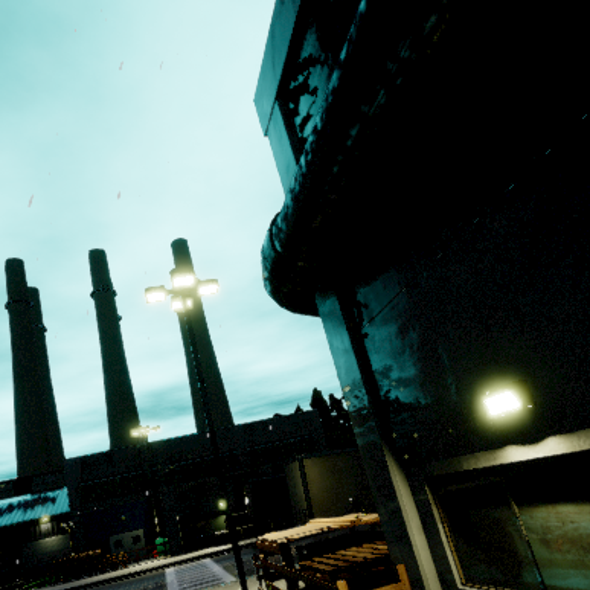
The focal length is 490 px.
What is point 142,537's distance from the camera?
40077 mm

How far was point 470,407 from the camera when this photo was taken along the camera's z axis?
234 inches

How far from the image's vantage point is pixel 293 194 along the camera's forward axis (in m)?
6.95

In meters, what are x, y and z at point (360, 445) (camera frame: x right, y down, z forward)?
(1.12, 2.65, 8.38)

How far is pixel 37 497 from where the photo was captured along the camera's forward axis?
44.7 meters

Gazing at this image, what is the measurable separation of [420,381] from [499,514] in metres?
1.89

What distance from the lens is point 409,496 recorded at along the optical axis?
7.36 m

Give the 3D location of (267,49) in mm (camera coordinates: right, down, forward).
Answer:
(-607, -4687, 10224)

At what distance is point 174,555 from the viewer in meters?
33.1

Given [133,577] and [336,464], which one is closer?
[336,464]

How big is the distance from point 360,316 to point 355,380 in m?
1.11

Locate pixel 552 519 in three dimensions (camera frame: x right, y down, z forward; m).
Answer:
(2.63, 2.34, 5.11)

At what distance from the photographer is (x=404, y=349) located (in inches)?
282

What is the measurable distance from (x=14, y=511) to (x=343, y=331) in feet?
156

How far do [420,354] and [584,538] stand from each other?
278 centimetres

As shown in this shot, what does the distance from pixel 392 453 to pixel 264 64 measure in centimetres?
792

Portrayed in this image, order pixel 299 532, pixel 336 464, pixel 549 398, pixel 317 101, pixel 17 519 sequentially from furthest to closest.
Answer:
pixel 17 519
pixel 336 464
pixel 299 532
pixel 317 101
pixel 549 398

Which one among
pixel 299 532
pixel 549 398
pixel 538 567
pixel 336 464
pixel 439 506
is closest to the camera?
pixel 549 398

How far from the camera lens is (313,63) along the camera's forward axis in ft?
28.9

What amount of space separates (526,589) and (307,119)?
7.91 m

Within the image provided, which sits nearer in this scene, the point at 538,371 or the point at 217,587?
the point at 538,371

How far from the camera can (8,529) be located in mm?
43182

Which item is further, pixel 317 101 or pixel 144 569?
pixel 144 569
